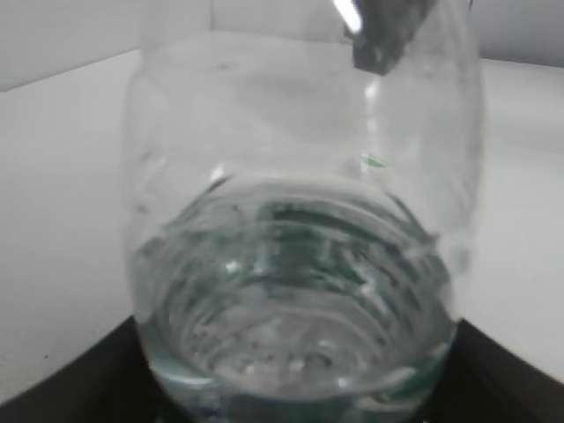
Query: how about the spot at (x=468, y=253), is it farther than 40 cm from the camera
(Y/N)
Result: N
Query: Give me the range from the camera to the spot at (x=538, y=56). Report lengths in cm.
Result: 57.3 cm
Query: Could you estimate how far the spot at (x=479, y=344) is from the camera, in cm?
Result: 8.8 cm
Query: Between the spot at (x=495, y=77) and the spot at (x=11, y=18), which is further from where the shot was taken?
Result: the spot at (x=495, y=77)
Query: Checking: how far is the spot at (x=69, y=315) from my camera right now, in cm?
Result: 17.7 cm
